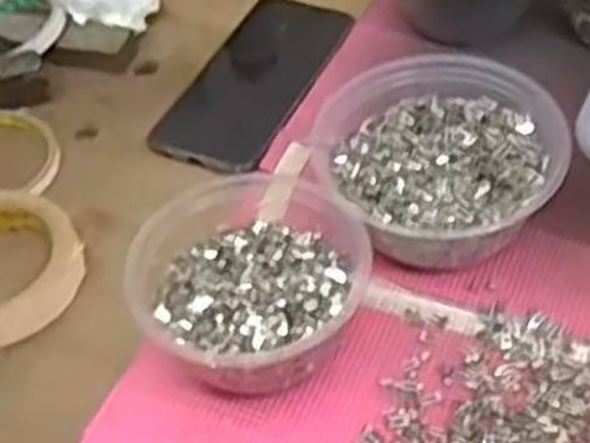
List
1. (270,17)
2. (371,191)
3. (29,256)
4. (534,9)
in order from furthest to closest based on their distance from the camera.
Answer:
(270,17)
(534,9)
(29,256)
(371,191)

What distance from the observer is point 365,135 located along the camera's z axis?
1.843 feet

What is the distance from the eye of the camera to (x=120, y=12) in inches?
27.36

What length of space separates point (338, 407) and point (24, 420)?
159mm

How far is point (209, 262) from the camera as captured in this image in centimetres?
50.5

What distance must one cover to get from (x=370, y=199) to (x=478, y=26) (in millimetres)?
212

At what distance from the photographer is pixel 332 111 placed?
563mm

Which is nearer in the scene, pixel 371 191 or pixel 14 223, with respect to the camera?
pixel 371 191

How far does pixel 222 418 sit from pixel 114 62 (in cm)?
29.4

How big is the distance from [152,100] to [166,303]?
0.704 ft

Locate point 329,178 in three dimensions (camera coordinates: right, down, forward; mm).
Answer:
(19, -23, 526)

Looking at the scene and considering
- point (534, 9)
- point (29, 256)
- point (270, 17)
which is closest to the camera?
point (29, 256)

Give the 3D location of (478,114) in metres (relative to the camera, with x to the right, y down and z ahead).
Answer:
(0.105, -0.061, 0.559)

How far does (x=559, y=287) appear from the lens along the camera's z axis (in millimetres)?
520

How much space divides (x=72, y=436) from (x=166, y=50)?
0.302 meters

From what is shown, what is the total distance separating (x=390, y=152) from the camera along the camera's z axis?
55.2cm

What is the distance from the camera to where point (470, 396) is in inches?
18.96

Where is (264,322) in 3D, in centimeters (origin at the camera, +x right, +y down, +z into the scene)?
(-1.4, 4.8, 46.9)

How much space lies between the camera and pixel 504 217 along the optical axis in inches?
19.23

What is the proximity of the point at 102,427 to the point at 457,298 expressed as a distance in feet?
0.635

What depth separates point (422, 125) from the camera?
0.569m

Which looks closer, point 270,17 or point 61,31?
point 61,31
